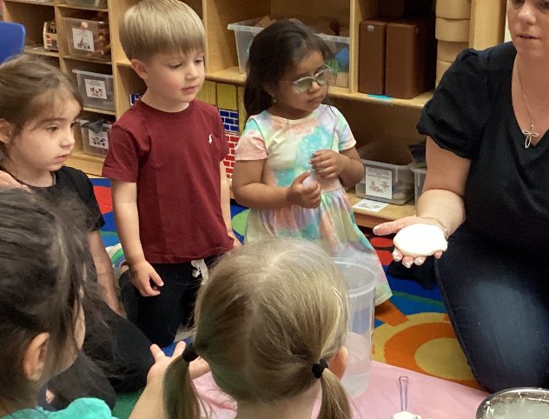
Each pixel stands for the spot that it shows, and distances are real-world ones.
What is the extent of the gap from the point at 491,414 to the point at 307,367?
815 millimetres

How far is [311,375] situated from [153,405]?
0.86 feet

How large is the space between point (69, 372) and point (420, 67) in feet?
5.14

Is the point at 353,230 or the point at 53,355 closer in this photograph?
the point at 53,355

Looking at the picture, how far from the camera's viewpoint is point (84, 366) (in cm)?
147

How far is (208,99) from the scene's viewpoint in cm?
303

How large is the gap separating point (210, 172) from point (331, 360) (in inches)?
45.4

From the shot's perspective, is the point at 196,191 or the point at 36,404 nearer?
the point at 36,404

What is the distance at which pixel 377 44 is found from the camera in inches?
103

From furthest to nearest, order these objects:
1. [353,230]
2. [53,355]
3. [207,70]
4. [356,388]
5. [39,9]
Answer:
[39,9], [207,70], [353,230], [356,388], [53,355]

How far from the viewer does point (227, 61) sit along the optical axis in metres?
3.08

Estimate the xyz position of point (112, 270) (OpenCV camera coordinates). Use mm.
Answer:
(-401, 152, 2199)

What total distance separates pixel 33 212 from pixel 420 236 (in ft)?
2.60

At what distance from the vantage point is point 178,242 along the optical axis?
2122mm

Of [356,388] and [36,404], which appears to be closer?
[36,404]

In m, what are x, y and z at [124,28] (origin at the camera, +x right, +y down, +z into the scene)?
(-0.34, -0.41, 1.99)

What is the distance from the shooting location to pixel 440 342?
6.88ft

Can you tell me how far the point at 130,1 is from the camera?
3177 mm

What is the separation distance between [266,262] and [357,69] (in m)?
1.81

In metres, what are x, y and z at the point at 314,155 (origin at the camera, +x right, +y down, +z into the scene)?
(0.10, -0.13, 2.04)

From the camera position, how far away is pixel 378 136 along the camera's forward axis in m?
3.10

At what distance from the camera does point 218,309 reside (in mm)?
962

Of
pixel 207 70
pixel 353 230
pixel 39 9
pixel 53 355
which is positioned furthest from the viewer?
pixel 39 9
